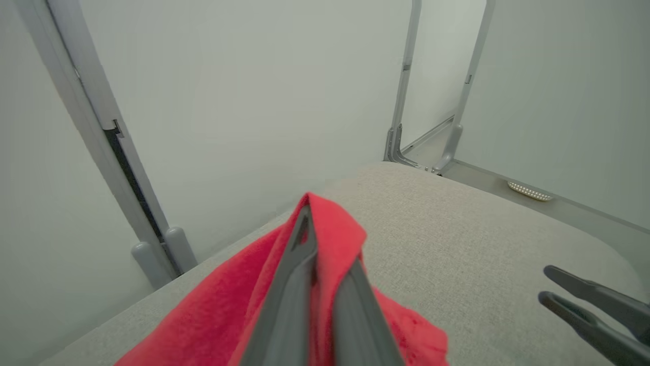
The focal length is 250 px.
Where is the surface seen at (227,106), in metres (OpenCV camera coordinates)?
(-0.169, -0.150, 0.430)

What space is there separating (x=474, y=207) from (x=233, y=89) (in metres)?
0.471

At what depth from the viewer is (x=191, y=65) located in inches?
14.32

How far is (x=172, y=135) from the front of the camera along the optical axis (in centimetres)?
38.3

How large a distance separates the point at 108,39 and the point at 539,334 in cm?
59.5

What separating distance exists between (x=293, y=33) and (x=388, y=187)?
1.125ft

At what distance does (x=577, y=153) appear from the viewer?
66.5 cm

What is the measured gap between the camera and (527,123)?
2.337ft

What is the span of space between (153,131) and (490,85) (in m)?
0.862

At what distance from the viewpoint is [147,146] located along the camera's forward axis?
36.3 cm

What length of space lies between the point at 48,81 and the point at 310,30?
40.5 cm

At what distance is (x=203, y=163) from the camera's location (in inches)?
17.31

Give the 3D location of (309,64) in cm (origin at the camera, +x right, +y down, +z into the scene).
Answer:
(-3.3, -26.5, 51.5)

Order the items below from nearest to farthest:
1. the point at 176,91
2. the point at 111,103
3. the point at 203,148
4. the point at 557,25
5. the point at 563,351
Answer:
the point at 563,351 < the point at 111,103 < the point at 176,91 < the point at 203,148 < the point at 557,25

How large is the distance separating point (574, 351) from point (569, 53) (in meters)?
0.706

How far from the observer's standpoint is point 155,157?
37.8 cm

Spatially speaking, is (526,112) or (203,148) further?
(526,112)

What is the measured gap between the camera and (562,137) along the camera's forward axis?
26.49 inches

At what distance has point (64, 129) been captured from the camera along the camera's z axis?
282mm

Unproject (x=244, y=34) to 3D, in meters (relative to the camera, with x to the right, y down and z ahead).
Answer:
(-0.131, -0.256, 0.400)

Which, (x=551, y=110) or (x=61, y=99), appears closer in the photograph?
(x=61, y=99)

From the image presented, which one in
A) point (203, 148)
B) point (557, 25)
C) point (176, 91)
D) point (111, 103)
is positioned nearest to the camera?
point (111, 103)
